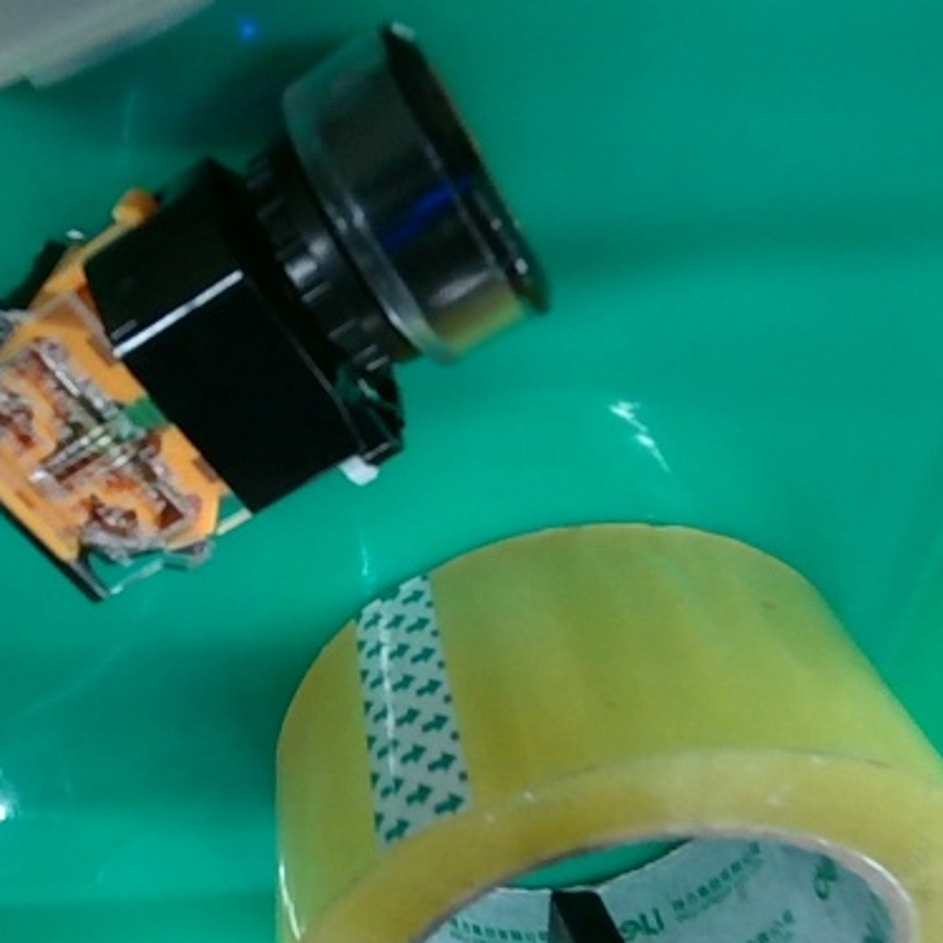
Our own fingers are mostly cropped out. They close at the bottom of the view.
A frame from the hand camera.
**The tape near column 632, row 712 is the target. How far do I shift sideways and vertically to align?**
49 mm to the right, 44 mm up

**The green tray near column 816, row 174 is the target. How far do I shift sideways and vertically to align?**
71 mm to the right, 113 mm up

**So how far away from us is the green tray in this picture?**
121 mm

